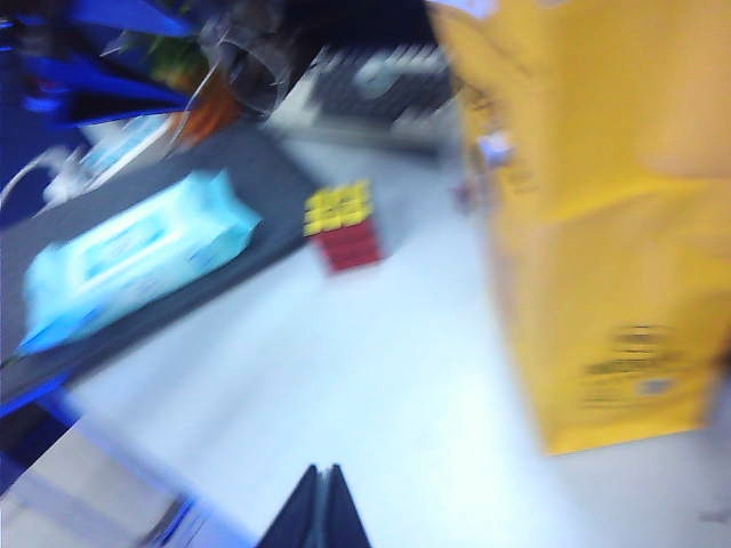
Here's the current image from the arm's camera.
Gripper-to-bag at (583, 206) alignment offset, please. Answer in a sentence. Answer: Shift it 8.5 centimeters right and 0.2 centimeters up.
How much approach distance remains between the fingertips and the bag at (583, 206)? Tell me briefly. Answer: 11.7 centimeters ahead.
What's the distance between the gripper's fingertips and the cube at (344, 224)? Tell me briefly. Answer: My estimate: 37.8 centimeters.
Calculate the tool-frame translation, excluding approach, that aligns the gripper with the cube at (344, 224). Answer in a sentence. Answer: The gripper should go 2.3 centimeters left and 12.4 centimeters down.
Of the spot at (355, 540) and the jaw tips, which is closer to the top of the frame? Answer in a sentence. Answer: The jaw tips are nearer the top of the frame than the spot at (355, 540).
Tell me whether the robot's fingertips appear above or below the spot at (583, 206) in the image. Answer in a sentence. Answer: The robot's fingertips appear below the spot at (583, 206) in the image.
